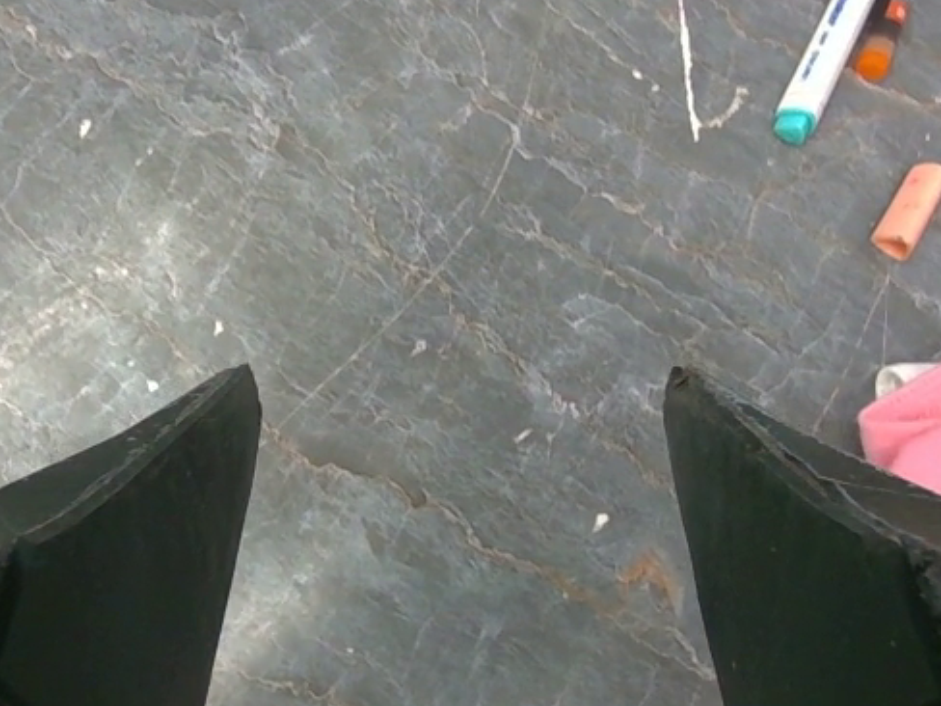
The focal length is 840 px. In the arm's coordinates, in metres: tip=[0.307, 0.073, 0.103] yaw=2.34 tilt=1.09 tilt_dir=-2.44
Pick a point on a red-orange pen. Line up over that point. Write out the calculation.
Red-orange pen: pixel (874, 54)
Going straight down, the gripper lands at: (425, 412)
Gap right in the image ≈ 0.142 m
Gap up in the image ≈ 0.113 m
Image right, in the arm's axes = (cos(yaw), sin(yaw)) = (cos(2.34), sin(2.34)) = (-0.696, 0.718)
Image up, in the arm's axes = (-sin(yaw), cos(yaw)) = (-0.718, -0.696)
Move = gap right * image right + gap up * image up = 0.142 * (-0.696, 0.718) + 0.113 * (-0.718, -0.696) = (-0.180, 0.023) m
New position = tip + move = (0.307, 0.073) + (-0.180, 0.023) = (0.127, 0.096) m
Length of the move = sqrt((-0.180)^2 + 0.023^2) = 0.181 m
Lined up already (within 0.02 m)? 0.181 >= 0.02, so no
